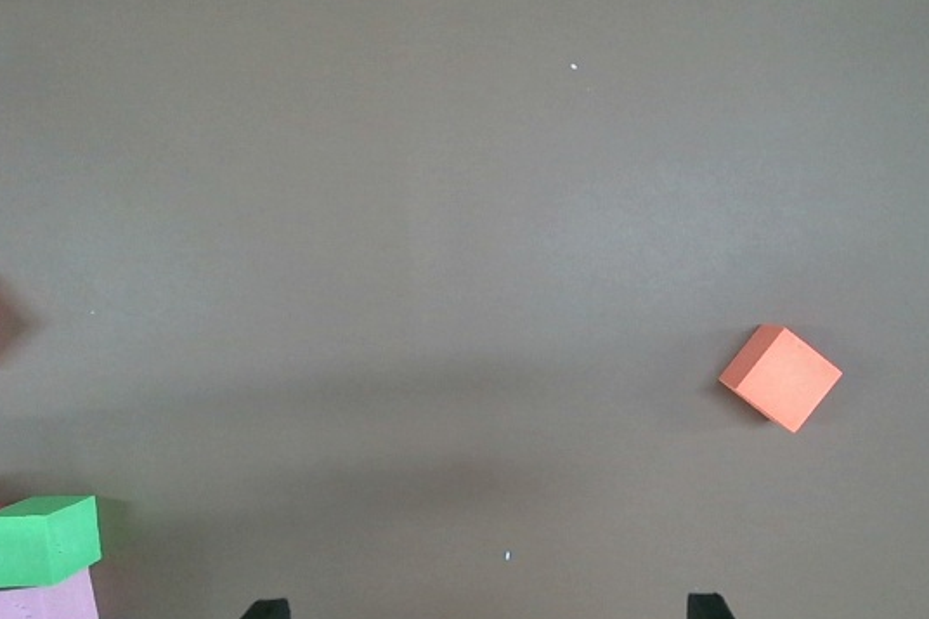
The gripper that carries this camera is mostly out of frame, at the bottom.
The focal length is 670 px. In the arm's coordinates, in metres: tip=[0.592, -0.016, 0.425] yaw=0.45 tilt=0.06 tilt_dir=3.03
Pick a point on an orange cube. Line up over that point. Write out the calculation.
Orange cube: at (779, 373)
Spot straight below the gripper: (544, 391)
Offset right in the picture: about 0.187 m
Offset up in the picture: about 0.021 m
Picture right, in the arm's axes = (cos(yaw), sin(yaw)) = (cos(0.45), sin(0.45)) = (0.900, 0.435)
Picture up, in the arm's axes = (-sin(yaw), cos(yaw)) = (-0.435, 0.900)
Move = offset right * picture right + offset up * picture up = 0.187 * (0.900, 0.435) + 0.021 * (-0.435, 0.900) = (0.159, 0.100) m
New position = tip + move = (0.592, -0.016) + (0.159, 0.100) = (0.751, 0.084) m
Distance to move = sqrt(0.159^2 + 0.100^2) = 0.188 m
Lined up already (within 0.02 m)? 0.188 >= 0.02, so no
